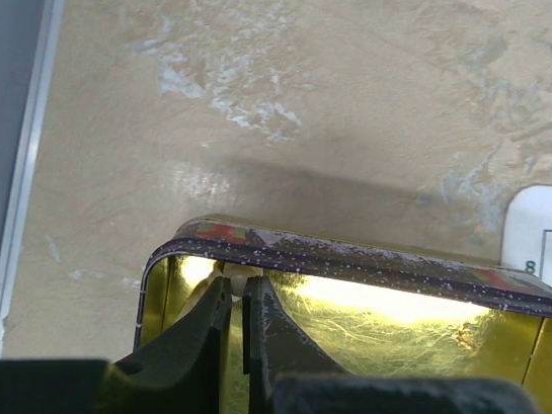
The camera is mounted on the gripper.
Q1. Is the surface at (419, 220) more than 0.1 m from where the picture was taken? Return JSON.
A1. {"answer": true}

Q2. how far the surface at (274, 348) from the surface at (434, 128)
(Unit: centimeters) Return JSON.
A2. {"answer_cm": 16.4}

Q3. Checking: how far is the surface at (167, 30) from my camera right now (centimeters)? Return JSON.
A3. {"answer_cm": 20.6}

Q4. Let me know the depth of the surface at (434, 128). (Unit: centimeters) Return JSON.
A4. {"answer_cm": 21.4}

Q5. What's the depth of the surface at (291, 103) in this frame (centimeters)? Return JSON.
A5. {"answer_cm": 21.0}

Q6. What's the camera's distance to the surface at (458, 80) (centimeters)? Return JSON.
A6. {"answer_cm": 21.3}

